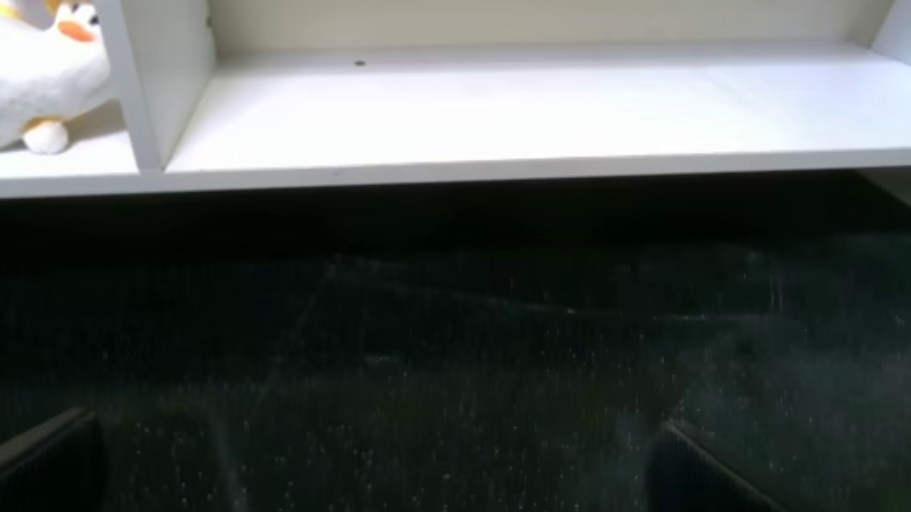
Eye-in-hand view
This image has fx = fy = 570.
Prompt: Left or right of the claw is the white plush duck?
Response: left

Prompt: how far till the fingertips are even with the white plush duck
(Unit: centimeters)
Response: approximately 22 centimetres

